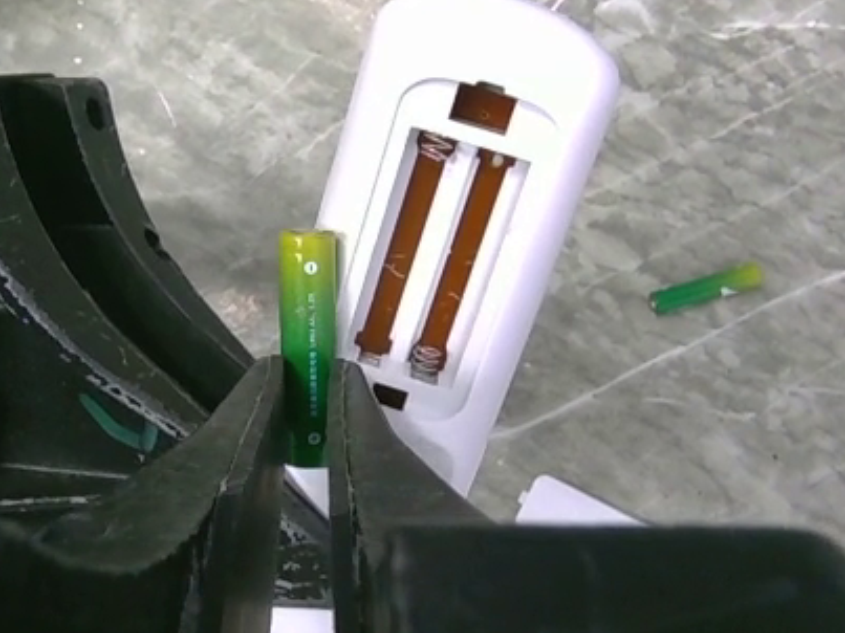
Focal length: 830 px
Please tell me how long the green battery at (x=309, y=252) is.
0.042 m
